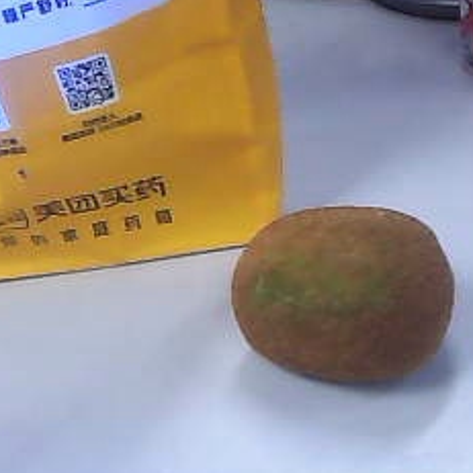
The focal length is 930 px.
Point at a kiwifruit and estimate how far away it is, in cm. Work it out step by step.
Pixel: (347, 293)
Edge pixels: (230, 294), (455, 294)
Span in pixels = 455 - 230 = 225 px
True span ≈ 7.1 cm
Distance from the camera = focal length · true span / span in pixels = 930 · 7.1 / 225 = 29.3 cm
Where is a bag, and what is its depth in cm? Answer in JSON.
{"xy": [13, 9], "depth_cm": 30.6}
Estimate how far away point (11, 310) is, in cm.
38.3
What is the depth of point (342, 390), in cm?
30.9
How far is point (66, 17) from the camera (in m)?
0.312
